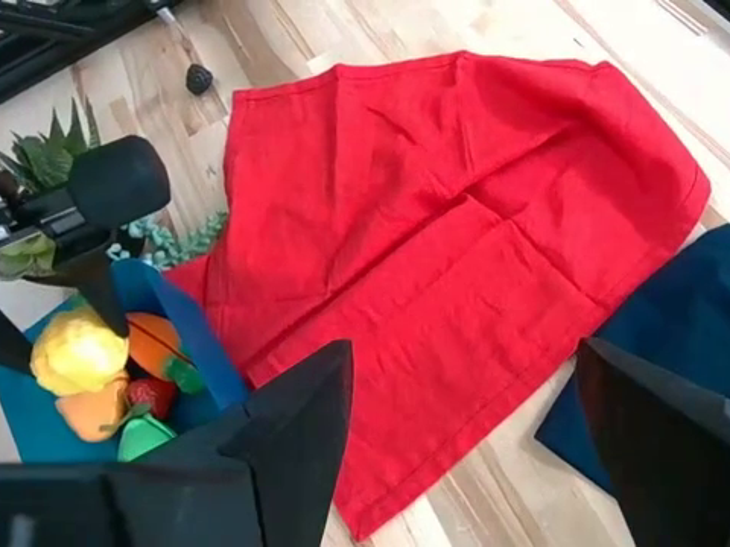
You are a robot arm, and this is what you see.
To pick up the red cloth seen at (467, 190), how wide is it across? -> 36.9 centimetres.
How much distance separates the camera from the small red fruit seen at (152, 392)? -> 34.9 centimetres.
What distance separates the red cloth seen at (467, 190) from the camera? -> 38.6 centimetres.
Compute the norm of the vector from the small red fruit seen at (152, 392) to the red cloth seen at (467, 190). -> 27.4 centimetres.
